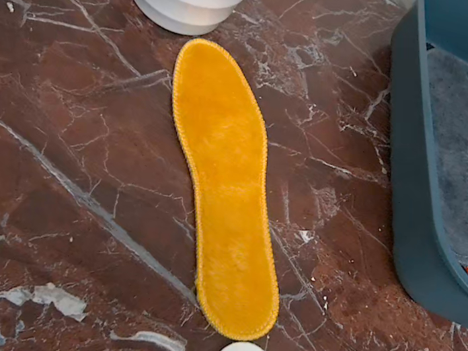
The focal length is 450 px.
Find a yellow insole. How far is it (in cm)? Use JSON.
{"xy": [221, 129], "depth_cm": 35.7}
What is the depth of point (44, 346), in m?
0.25
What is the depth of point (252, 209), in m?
0.34
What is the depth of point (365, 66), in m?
0.48
